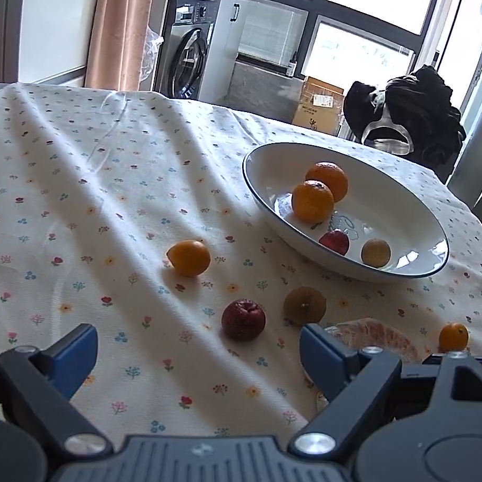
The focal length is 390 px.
Query: Is the red fruit at [244, 319]'s width under 1.1 centimeters?
Result: No.
Query: Estimate how far the red fruit at [244, 319] lies from the white bowl at [378, 207] in the physical scene.
Result: 24.4 centimeters.
Query: The small orange at [311, 198] and the red fruit at [244, 319]: which one is nearer to the camera?
Result: The red fruit.
